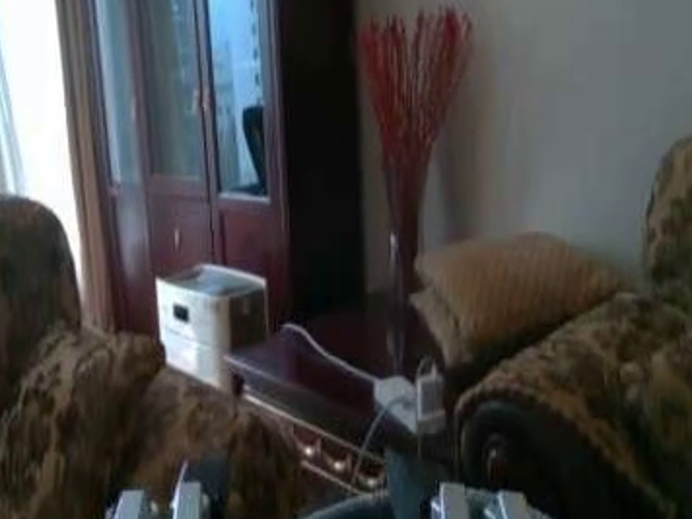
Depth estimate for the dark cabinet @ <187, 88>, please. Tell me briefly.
Roughly 8.9 feet.
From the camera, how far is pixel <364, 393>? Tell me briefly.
5.6 feet, roughly.
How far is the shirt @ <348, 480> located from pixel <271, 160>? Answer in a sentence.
I can't see the shirt here.
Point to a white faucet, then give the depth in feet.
I don't see any white faucet in this image.
